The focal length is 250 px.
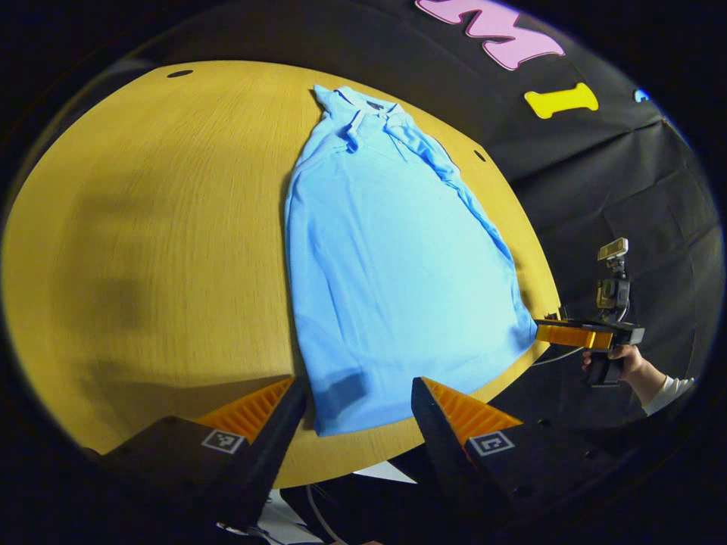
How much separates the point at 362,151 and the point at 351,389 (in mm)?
292

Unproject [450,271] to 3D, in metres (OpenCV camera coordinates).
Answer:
(0.100, -0.002, 0.272)

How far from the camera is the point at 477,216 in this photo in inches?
14.56

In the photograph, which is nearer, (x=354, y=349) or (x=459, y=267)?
(x=354, y=349)

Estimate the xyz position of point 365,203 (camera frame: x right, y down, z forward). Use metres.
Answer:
(0.002, -0.078, 0.236)

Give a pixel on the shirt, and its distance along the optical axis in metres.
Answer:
(392,257), 0.228 metres

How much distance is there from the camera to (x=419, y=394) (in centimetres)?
12.1

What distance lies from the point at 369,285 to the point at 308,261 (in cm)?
5.5

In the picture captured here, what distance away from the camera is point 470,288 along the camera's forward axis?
0.933ft

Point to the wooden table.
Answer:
(165,227)

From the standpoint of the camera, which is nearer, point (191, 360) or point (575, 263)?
point (191, 360)

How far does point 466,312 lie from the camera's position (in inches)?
10.34

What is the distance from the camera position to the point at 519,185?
0.817 m

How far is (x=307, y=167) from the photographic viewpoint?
20.9cm

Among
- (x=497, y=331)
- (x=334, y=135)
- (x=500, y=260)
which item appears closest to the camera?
(x=334, y=135)

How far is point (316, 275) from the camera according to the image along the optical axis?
0.178m

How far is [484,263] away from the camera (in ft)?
1.077

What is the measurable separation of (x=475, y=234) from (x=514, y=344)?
0.204 m

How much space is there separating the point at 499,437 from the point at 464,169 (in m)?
0.558
